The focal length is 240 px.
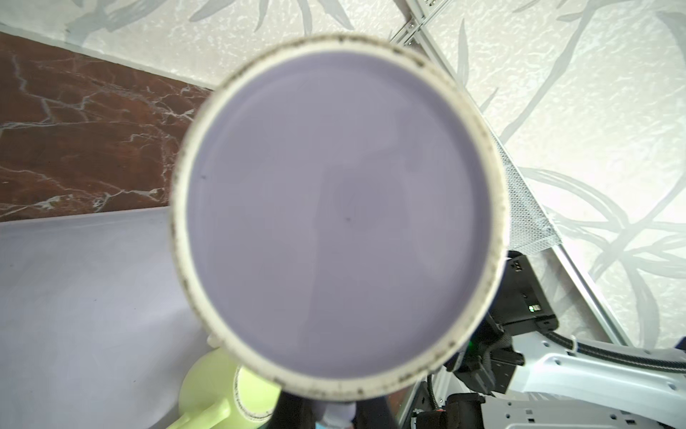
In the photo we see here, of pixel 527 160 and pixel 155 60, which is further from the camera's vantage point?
pixel 527 160

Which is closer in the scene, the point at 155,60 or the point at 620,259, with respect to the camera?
the point at 155,60

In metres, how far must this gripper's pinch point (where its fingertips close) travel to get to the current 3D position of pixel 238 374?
0.171

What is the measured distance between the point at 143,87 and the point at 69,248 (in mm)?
272

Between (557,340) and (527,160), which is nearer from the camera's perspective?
(557,340)

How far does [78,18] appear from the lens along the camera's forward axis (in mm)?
342

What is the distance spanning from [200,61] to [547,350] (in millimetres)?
696

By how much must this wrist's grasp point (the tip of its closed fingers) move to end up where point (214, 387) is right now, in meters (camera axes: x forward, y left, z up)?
(0.124, 0.115, -0.097)

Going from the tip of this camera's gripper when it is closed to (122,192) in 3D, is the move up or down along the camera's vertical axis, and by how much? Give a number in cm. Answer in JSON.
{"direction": "up", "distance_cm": 7.6}

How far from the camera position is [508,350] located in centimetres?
27.0

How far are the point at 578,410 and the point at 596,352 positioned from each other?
0.123m

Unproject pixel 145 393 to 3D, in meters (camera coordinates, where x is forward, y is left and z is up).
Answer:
(0.240, 0.195, -0.168)

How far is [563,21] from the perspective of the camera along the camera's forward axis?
515 mm

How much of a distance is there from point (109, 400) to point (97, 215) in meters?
0.176

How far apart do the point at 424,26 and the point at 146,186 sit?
72.4 cm

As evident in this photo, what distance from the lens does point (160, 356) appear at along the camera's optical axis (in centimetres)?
25.9

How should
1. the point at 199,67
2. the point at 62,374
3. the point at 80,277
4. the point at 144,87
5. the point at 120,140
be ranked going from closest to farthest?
the point at 62,374
the point at 80,277
the point at 120,140
the point at 144,87
the point at 199,67

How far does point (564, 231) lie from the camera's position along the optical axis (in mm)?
556

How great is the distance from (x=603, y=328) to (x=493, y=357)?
1.587 feet

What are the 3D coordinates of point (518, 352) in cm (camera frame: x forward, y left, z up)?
(26.9, -19.8, -14.5)

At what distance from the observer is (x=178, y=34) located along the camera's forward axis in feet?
1.381

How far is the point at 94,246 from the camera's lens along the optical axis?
26.1cm

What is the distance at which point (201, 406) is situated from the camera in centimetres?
22.0

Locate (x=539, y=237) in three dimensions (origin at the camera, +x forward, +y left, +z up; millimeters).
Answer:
(542, -445, -50)

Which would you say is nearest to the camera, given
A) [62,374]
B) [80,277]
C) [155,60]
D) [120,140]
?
[62,374]

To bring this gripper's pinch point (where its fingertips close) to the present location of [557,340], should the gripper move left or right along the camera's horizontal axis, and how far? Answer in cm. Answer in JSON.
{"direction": "right", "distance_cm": 24.4}

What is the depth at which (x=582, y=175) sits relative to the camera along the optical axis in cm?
52.9
